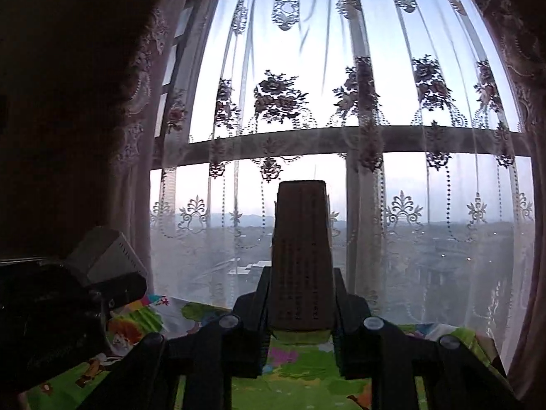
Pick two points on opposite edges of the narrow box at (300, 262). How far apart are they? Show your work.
Actual span ~ 2.3 cm
Opposite edges: (271, 263), (332, 261)
Apparent span = sqrt((332 - 271)**2 + (263 - 261)**2) = 61 px
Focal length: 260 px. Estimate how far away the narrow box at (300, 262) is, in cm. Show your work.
Distance = focal length * actual span / apparent span = 260 * 2.3 / 61 = 9.8 cm
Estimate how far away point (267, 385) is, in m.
0.414
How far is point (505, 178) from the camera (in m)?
0.548
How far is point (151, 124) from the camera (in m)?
0.698
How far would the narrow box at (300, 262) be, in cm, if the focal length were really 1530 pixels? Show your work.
Distance = focal length * actual span / apparent span = 1530 * 2.3 / 61 = 57.7 cm
